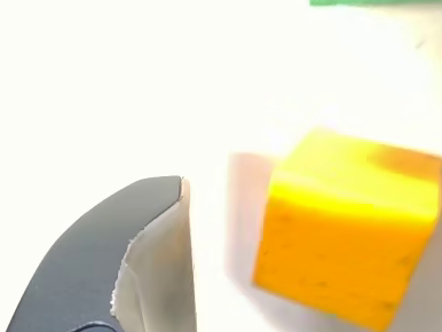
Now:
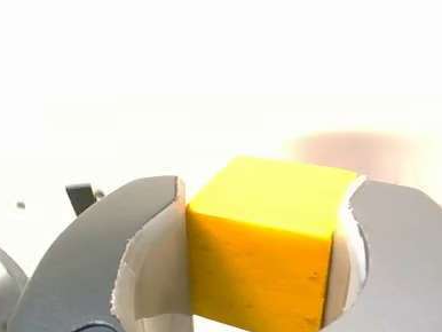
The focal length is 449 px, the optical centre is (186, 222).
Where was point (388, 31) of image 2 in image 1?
out of view
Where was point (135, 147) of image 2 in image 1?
out of view
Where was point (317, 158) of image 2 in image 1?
out of view
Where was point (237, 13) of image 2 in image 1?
out of view
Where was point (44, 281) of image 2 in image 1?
on the gripper
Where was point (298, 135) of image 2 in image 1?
out of view
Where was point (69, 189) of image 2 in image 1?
out of view
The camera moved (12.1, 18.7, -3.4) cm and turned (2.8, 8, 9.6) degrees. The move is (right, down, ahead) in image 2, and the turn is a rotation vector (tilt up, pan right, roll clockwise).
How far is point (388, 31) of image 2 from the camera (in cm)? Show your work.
Match in image 1: out of view, so can't triangulate
Estimated depth ≈ 19.7 cm
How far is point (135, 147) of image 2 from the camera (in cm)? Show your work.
Match in image 1: out of view, so can't triangulate
Estimated depth ≈ 26.1 cm
